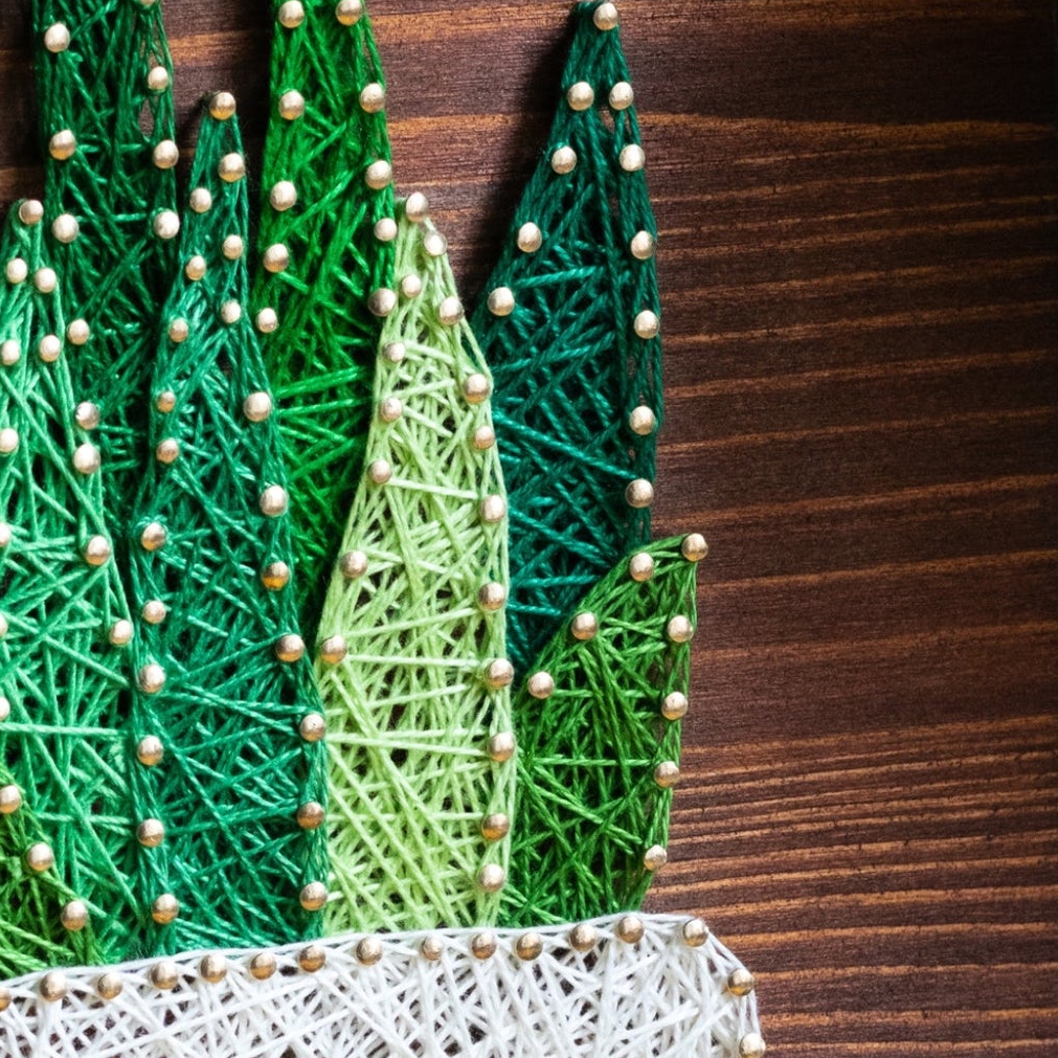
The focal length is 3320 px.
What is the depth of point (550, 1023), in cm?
34.5
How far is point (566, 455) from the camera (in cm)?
33.9
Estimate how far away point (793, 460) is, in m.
0.347
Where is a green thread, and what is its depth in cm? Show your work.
Pixel: (224, 605)
Opposite edges: (211, 104), (242, 941)
Apparent span = sqrt((242 - 211)^2 + (941 - 104)^2) = 838 px
True span: about 8.4 cm
Distance = focal length * true span / apparent span = 3320 * 8.4 / 838 = 33.3 cm
